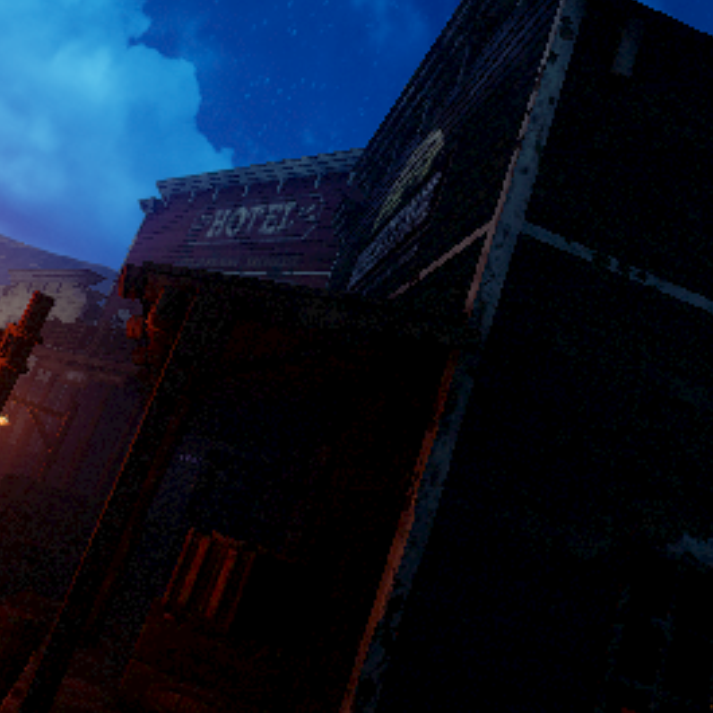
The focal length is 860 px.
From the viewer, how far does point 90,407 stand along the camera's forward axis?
102ft

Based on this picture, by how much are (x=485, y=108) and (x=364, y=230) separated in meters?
5.87

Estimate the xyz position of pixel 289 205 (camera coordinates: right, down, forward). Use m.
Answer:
(-2.12, -4.95, 27.08)

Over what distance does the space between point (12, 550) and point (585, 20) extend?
1252cm

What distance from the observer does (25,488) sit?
1834 cm

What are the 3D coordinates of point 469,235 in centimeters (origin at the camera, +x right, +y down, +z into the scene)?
(95, -105, 711)

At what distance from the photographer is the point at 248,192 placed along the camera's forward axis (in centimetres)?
2931

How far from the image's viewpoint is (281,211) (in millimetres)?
27301

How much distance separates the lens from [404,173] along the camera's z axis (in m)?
12.0

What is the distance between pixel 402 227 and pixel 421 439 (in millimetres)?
4741

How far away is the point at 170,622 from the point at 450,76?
7489 mm

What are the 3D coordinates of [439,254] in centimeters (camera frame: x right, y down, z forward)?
(79, -100, 799)

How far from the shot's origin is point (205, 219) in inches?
1213

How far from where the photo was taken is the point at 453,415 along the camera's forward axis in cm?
606

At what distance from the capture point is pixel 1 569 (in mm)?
13920

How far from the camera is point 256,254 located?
1075 inches
